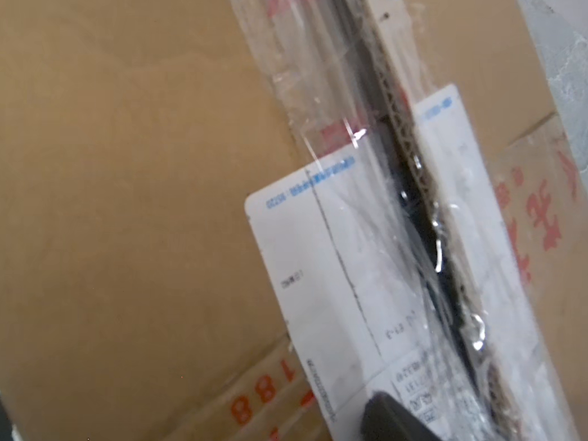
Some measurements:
<question>What depth does the camera see pixel (x=460, y=389) at? Reply in plain English.</question>
<answer>The distance from the camera to pixel (x=460, y=389) is 12.2 cm.</answer>
<question>What depth does the camera see pixel (x=73, y=80) at? Reply in plain English.</question>
<answer>The distance from the camera to pixel (x=73, y=80) is 6.7 cm.</answer>
<question>What depth does the camera see pixel (x=384, y=38) at? Reply in plain English.</question>
<answer>The distance from the camera to pixel (x=384, y=38) is 11.1 cm.</answer>
<question>What depth does the camera see pixel (x=407, y=95) at? Reply in plain English.</question>
<answer>The distance from the camera to pixel (x=407, y=95) is 11.3 cm.</answer>
<question>What depth does the camera see pixel (x=355, y=143) at? Reply in plain English.</question>
<answer>The distance from the camera to pixel (x=355, y=143) is 10.7 cm.</answer>
<question>What depth does the camera see pixel (x=367, y=89) at? Reply in plain English.</question>
<answer>The distance from the camera to pixel (x=367, y=89) is 11.0 cm.</answer>
<question>Please report the distance between the lens and pixel (x=196, y=139). Reply in plain English.</question>
<answer>Measured from the camera, pixel (x=196, y=139) is 8.1 cm away.</answer>
<question>If I drew a straight line from pixel (x=367, y=89) to pixel (x=355, y=143), how long would it be? Reply in plain English.</question>
<answer>Pixel (x=355, y=143) lies at a distance from pixel (x=367, y=89) of about 1.5 cm.</answer>
